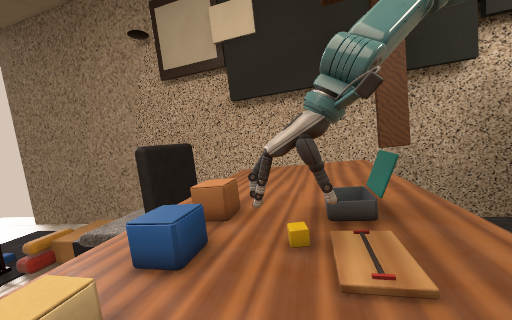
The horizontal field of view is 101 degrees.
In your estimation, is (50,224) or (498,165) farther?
(50,224)

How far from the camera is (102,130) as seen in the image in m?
2.827

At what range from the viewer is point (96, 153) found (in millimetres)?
2901

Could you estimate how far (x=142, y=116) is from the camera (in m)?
2.640

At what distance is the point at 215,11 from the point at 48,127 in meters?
2.946

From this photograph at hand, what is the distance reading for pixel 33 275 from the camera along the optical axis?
5.954 feet

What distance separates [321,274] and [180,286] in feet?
0.585

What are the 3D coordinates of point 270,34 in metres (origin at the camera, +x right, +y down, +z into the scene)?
(0.139, -1.207, 2.040)

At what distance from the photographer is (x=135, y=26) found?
2.515 metres

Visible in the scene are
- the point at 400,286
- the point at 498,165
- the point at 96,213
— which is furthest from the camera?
the point at 96,213

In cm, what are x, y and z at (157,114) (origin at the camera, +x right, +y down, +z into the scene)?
(-119.9, -55.4, 258.2)

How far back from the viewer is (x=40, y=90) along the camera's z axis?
3.026 meters

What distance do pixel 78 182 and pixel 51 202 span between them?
2.260ft

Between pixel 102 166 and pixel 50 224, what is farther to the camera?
pixel 50 224

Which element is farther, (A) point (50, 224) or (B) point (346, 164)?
(A) point (50, 224)

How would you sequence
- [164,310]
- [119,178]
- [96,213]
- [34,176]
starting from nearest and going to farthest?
1. [164,310]
2. [119,178]
3. [96,213]
4. [34,176]

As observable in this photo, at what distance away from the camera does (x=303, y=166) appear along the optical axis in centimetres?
116.3

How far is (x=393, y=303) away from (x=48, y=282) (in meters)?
0.332

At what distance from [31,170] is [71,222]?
3.427 feet

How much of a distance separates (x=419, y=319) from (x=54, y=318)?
302 millimetres

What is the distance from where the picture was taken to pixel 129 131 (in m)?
2.718

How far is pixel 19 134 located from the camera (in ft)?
10.650

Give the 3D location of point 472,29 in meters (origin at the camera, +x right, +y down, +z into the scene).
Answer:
(1.686, -1.016, 1.653)
